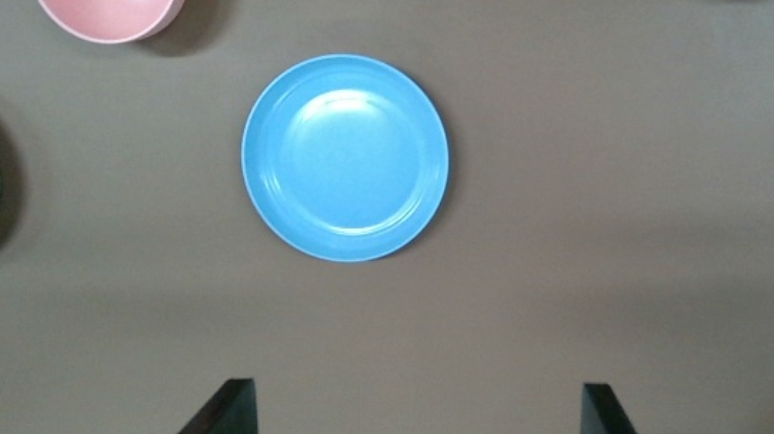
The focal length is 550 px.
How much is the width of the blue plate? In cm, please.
19.9
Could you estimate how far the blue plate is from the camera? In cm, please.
53.8
